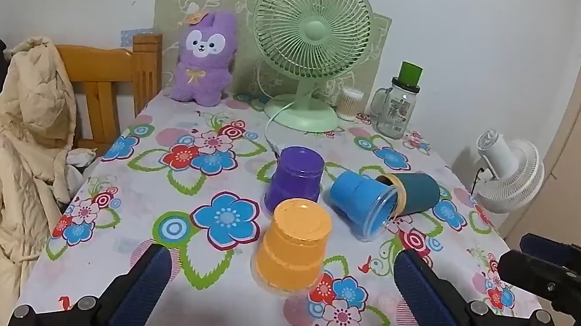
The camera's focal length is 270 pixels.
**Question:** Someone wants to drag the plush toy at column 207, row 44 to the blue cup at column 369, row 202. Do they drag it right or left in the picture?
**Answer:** Right

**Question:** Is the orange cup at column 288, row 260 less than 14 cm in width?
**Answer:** Yes

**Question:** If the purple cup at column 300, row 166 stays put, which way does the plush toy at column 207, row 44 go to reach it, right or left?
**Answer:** Right

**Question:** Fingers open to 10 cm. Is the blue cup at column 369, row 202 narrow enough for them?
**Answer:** Yes

